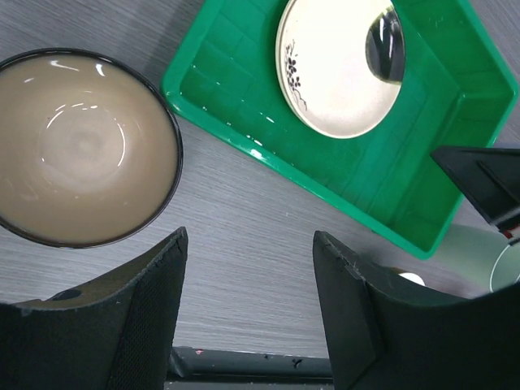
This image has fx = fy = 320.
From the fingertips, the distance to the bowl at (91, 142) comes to 179 millimeters.
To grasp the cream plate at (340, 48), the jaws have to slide right.
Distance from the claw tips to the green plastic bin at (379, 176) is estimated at 301 millimeters.
